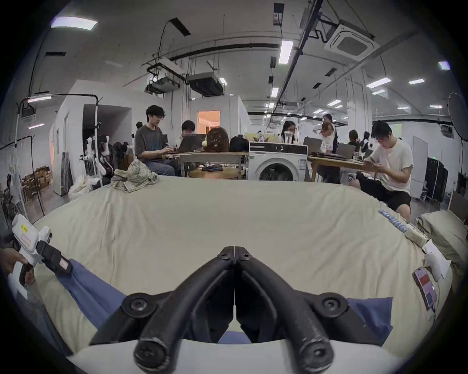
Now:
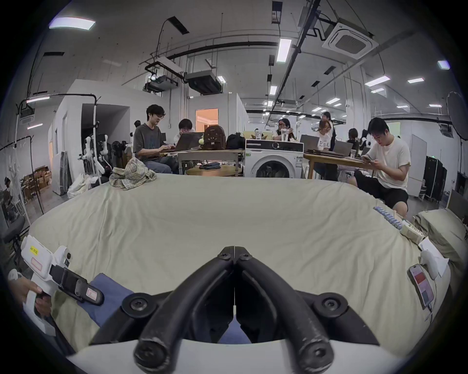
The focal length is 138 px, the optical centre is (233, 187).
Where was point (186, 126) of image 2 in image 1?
[188, 128]
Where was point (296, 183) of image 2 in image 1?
[300, 186]
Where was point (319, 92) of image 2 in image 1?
[321, 94]
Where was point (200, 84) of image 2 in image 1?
[202, 85]
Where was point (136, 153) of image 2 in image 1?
[138, 155]
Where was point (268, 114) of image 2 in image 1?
[269, 116]
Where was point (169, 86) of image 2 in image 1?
[171, 88]
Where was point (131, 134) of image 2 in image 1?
[133, 136]
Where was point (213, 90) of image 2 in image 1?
[215, 92]
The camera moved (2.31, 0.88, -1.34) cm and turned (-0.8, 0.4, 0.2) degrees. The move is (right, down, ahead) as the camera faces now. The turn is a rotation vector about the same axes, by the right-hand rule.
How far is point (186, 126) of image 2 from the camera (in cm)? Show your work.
Match in image 1: (188, 128)
Lens distortion: too large to triangulate
Estimated depth ≈ 189.6 cm
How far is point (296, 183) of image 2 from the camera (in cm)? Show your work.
Match in image 1: (300, 186)
Lens distortion: too large to triangulate
Estimated depth ≈ 84.9 cm
